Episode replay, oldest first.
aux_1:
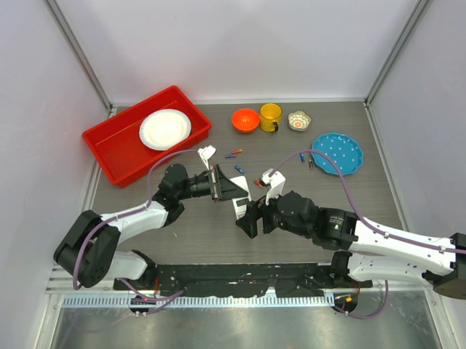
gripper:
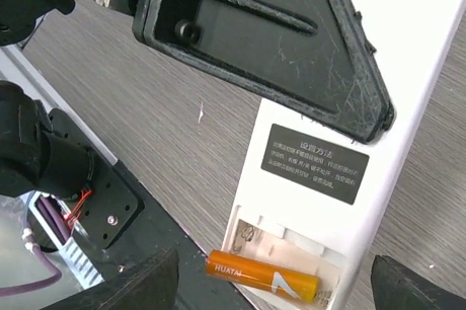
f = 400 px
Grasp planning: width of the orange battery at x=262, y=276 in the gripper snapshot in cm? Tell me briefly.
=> 1.0 centimeters, roughly.
